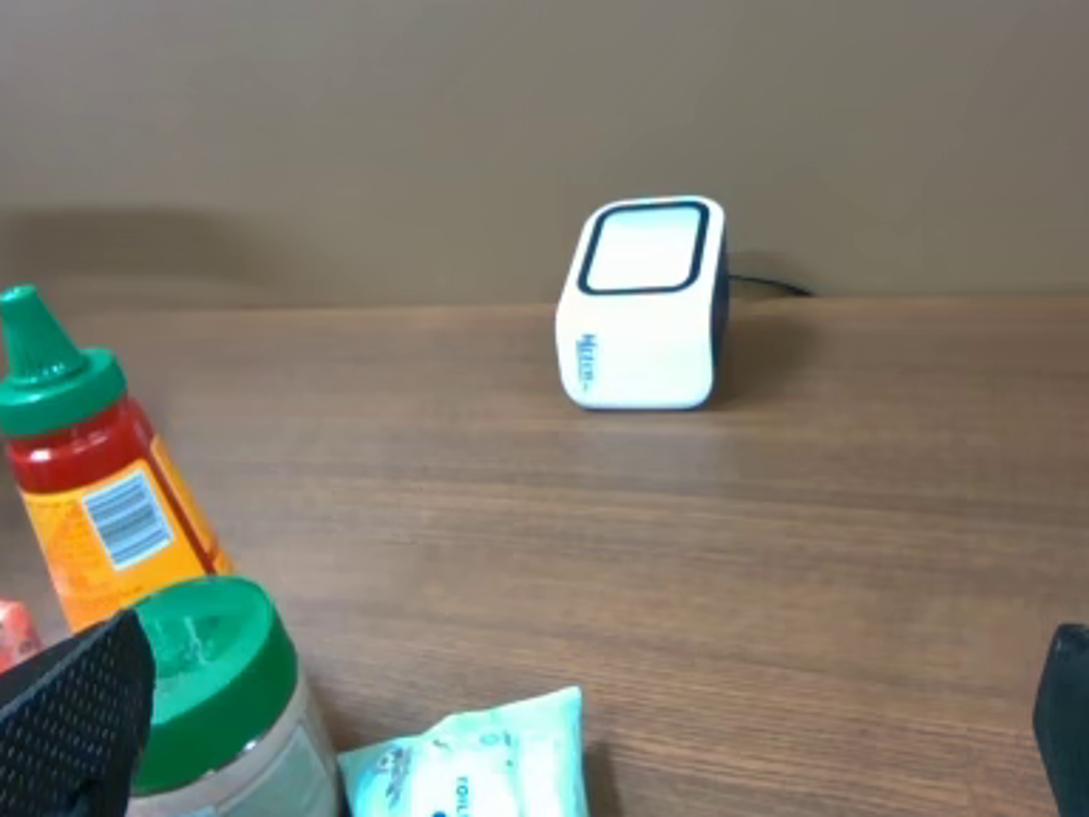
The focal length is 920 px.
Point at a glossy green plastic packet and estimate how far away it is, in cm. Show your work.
Position in the image: (480, 781)
Endpoints: (345, 779), (580, 764)
Size in pixels = sqrt((580 - 345)**2 + (779 - 764)**2) = 235 px
True size ~ 7.3 cm
Distance from the camera = focal length * true size / size in pixels = 920 * 7.3 / 235 = 28.6 cm
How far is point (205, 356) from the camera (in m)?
0.71
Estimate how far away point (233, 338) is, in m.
0.74
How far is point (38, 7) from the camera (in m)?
0.72
